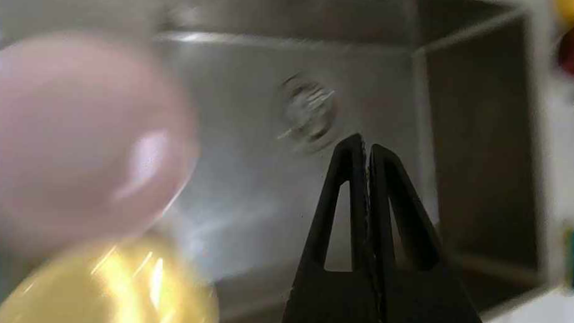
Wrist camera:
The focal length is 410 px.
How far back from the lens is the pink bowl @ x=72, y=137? 11.2 inches
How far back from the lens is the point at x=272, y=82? 23.4 inches
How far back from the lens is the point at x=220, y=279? 21.6 inches
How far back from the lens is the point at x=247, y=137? 22.5 inches
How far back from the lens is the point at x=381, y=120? 26.9 inches
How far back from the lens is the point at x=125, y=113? 11.7 inches
